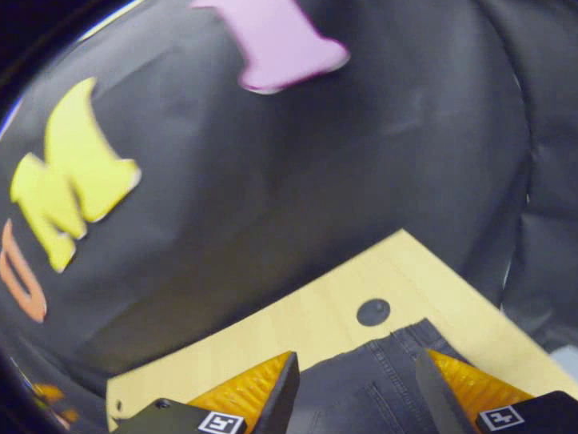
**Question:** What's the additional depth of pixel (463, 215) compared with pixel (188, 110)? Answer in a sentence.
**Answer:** The front-to-back separation from pixel (188, 110) back to pixel (463, 215) is 12.2 centimetres.

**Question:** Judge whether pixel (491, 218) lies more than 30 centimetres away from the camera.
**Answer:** Yep.

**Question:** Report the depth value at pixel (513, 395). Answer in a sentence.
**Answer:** Pixel (513, 395) sits 4.7 centimetres from the camera.

